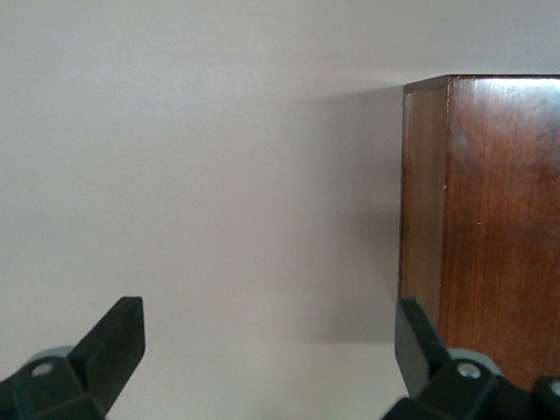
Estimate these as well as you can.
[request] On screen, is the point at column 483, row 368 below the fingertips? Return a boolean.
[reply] true
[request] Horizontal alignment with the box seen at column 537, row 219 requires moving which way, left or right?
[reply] right
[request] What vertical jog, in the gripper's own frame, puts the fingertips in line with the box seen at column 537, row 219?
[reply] down 2.5 cm
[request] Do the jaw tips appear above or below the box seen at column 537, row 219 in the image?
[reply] below
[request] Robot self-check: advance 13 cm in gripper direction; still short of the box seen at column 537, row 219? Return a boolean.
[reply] true
